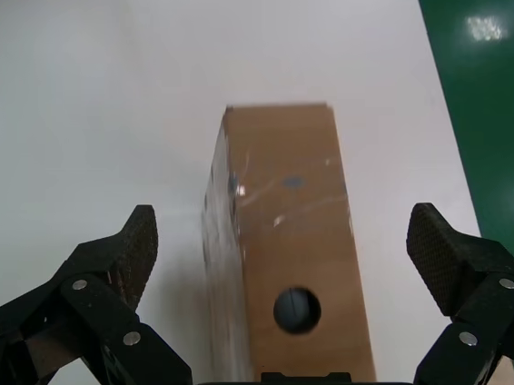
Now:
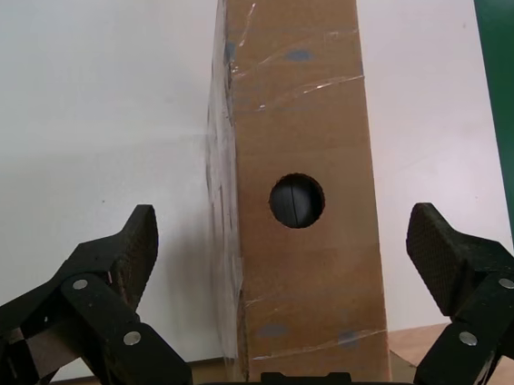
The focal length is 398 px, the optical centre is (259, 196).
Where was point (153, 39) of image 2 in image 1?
[153, 128]
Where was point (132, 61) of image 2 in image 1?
[133, 148]
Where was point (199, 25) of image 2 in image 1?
[194, 114]
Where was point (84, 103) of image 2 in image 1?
[88, 190]
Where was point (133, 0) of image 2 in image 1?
[134, 93]
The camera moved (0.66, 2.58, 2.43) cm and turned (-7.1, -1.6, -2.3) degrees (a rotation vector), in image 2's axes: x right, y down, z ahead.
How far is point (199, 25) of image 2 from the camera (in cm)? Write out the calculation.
Match in image 1: (194, 114)
Lens distortion: small
With the camera's turn undone = (194, 114) rotated by (7.1, 1.6, 2.3) degrees = (208, 59)
Parallax in y = 59 - 25 = 34 px
Pixels from centre = 59 - 196 = -137 px
Depth = (focal length × move down - pixels from centre × move ahead) / parallax = (398 × 2.58 - (-137) × 2.43) / 34 = (1026.84 - (-332.91)) / 34 = 1359.75 / 34 = 40.0 cm
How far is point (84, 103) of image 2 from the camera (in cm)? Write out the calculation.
Match in image 1: (88, 190)
Lens distortion: small
With the camera's turn undone = (88, 190) rotated by (7.1, 1.6, 2.3) degrees = (101, 134)
Parallax in y = 134 - 103 = 31 px
Pixels from centre = 134 - 196 = -62 px
Depth = (focal length × move down - pixels from centre × move ahead) / parallax = (398 × 2.58 - (-62) × 2.43) / 31 = (1026.84 - (-150.66)) / 31 = 1177.5 / 31 = 38.0 cm
